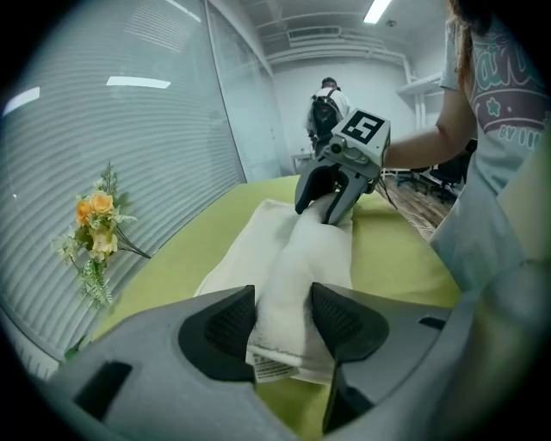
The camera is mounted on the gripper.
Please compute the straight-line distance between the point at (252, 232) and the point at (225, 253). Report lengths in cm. 6.7 cm.
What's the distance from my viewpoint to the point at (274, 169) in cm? 152.0 cm.
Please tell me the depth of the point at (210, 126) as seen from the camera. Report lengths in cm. 50.4 cm.
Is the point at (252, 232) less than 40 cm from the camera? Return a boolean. True
